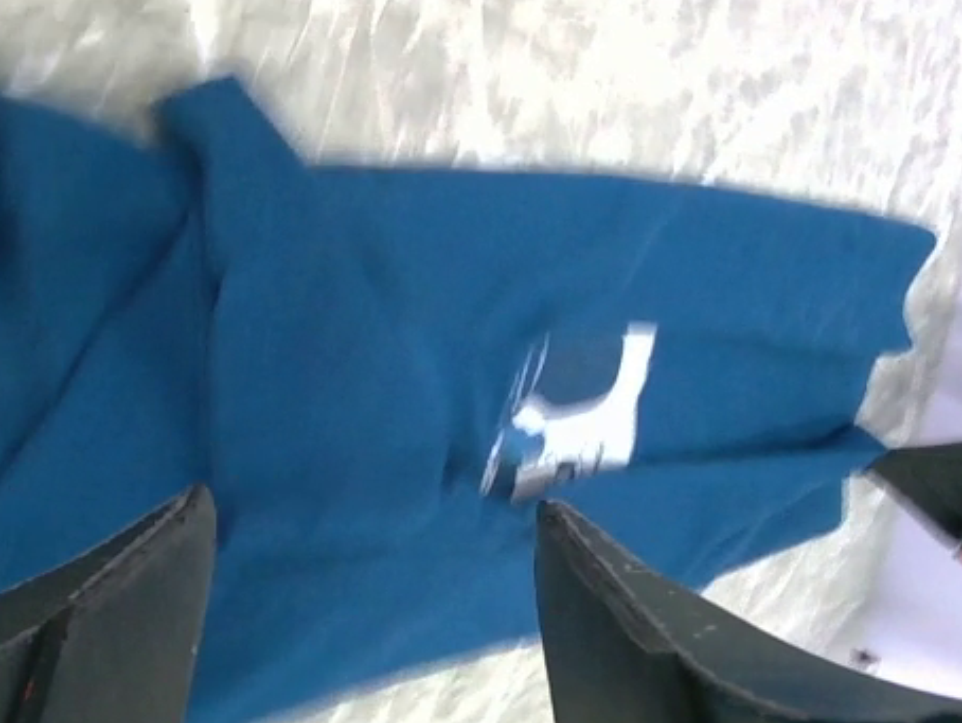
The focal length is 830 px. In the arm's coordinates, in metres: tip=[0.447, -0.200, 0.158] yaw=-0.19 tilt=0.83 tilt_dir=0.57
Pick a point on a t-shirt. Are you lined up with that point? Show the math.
T-shirt: at (348, 325)
Where the gripper would land if lowered vertically: (113, 354)
Offset right in the picture: about 0.080 m
Offset up in the picture: about -0.001 m
Picture right, in the arm's axes = (cos(yaw), sin(yaw)) = (cos(-0.19), sin(-0.19)) = (0.982, -0.189)
Picture up, in the arm's axes = (-sin(yaw), cos(yaw)) = (0.189, 0.982)
Move = offset right * picture right + offset up * picture up = 0.080 * (0.982, -0.189) + (-0.001) * (0.189, 0.982) = (0.078, -0.016) m
Target = tip + move = (0.447, -0.200) + (0.078, -0.016) = (0.525, -0.216) m
Distance to move = sqrt(0.078^2 + (-0.016)^2) = 0.080 m
Lined up (within 0.02 m)? 0.080 >= 0.02, so no
